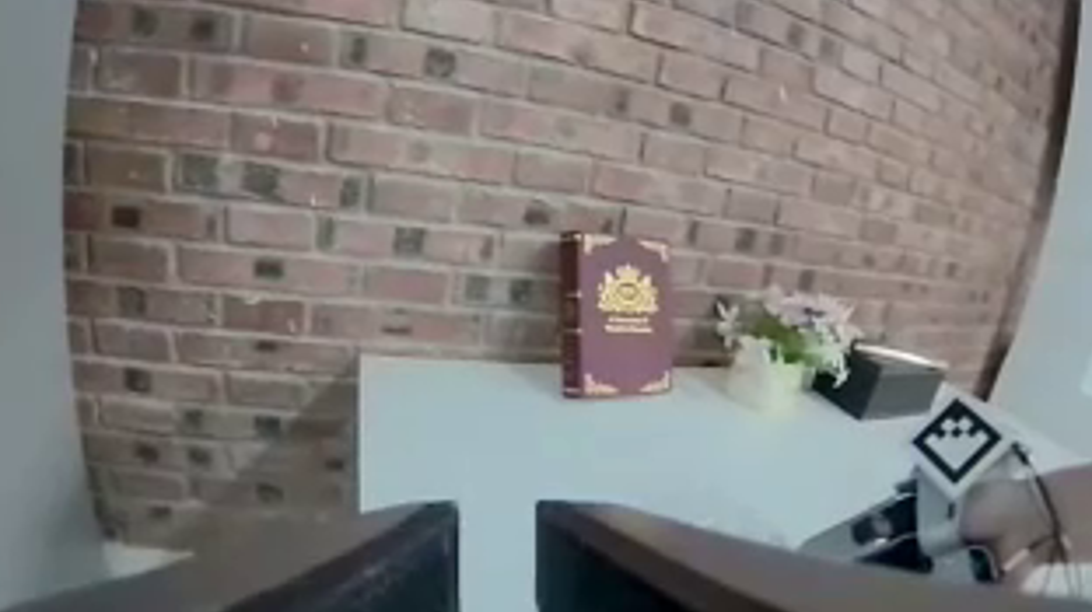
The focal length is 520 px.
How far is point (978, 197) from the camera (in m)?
1.011
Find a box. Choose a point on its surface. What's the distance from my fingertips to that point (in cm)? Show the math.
Where the fingertips would meet: at (526, 475), depth ≈ 11.0 cm
Box: at (617, 344), depth ≈ 68.7 cm
Ahead = object depth - fingertip depth = 68.7 - 11.0 = 57.7 cm
Right of the fingertips ≈ 16.3 cm
Down from the fingertips ≈ 9.5 cm
Straight-line distance = sqrt(ahead^2 + right^2 + down^2) = sqrt(57.7^2 + 16.3^2 + 9.5^2) = 60.7 cm
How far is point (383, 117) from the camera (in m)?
0.645
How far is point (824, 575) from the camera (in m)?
0.061
